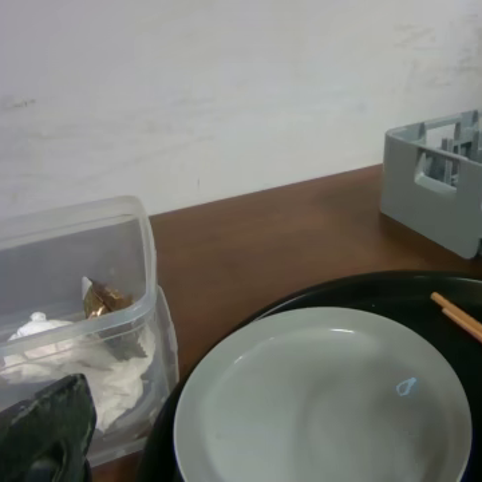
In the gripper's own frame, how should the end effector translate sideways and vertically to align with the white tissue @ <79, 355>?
Left 0.126 metres and down 0.090 metres
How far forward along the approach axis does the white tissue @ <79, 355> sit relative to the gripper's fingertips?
0.117 metres
